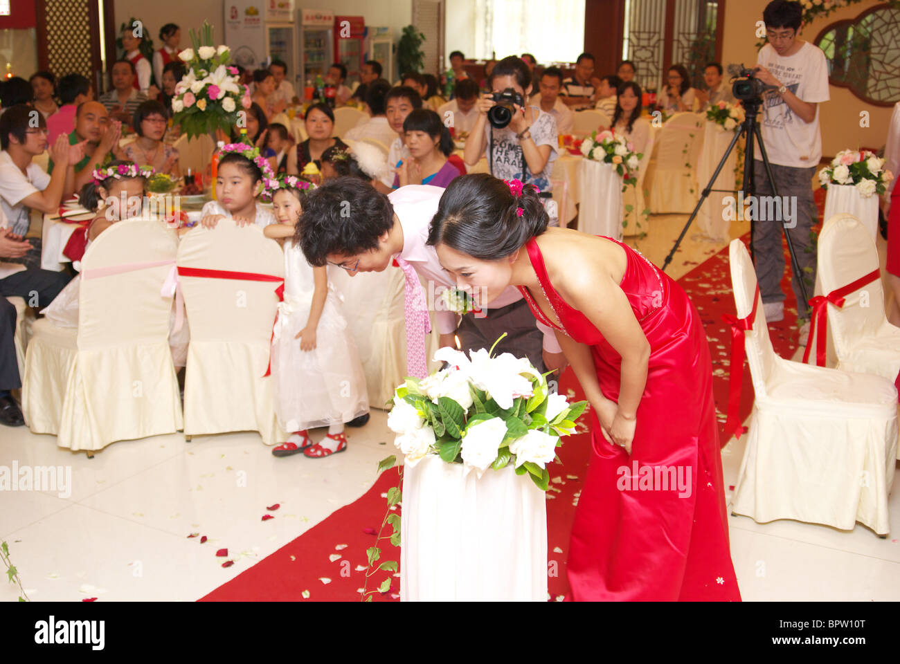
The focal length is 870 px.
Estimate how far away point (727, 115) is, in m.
7.15
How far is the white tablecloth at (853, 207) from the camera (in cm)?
440.2
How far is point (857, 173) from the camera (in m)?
4.37
